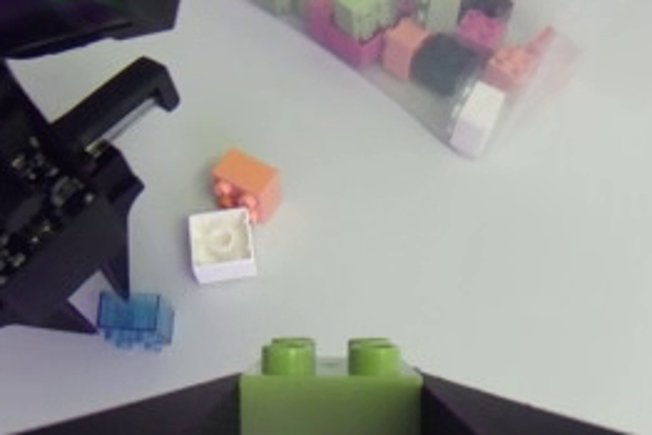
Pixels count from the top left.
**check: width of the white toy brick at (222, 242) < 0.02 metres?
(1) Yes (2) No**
2

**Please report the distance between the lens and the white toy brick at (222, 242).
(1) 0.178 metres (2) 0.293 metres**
2

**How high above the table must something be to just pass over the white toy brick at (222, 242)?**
0.020 metres

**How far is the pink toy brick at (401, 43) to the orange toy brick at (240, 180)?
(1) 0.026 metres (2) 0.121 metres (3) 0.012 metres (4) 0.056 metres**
2

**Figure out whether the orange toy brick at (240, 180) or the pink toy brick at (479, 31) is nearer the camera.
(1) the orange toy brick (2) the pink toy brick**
2

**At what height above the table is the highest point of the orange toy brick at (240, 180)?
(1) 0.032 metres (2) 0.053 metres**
1

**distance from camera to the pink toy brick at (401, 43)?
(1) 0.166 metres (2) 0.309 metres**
2

